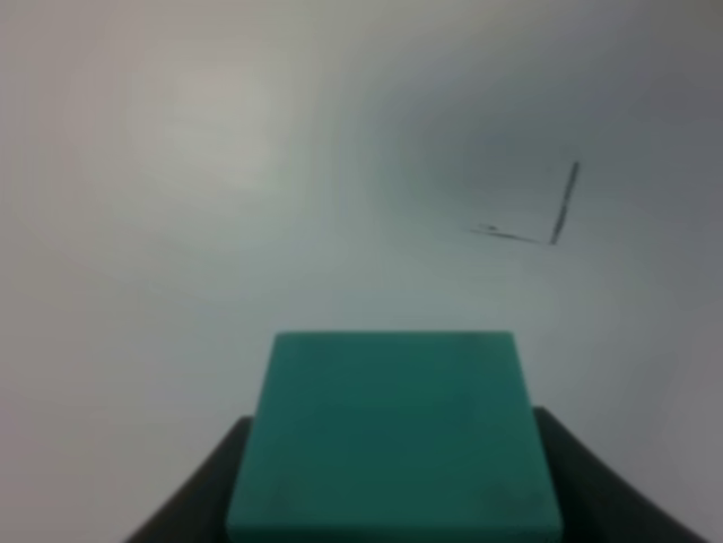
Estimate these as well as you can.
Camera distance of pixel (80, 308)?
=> Maybe 0.264 m.
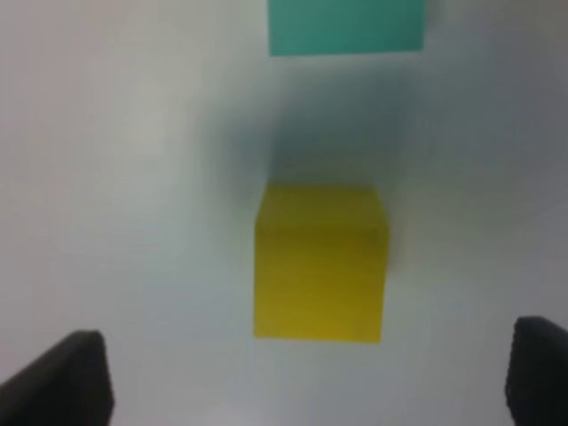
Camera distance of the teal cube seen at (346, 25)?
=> Maybe 0.141 m.
